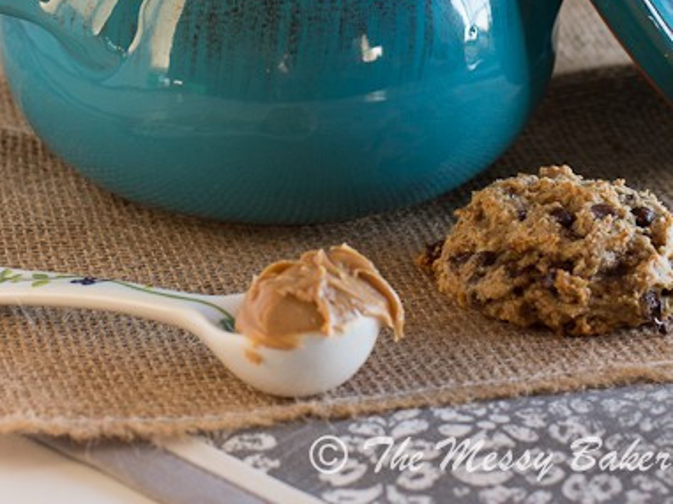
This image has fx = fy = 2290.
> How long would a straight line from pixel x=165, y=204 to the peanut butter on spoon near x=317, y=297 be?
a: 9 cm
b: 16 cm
a
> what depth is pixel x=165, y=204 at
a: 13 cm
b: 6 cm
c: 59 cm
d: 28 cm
c
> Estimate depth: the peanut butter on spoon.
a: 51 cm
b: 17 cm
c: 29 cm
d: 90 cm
a
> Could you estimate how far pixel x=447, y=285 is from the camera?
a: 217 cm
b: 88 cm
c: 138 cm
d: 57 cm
d
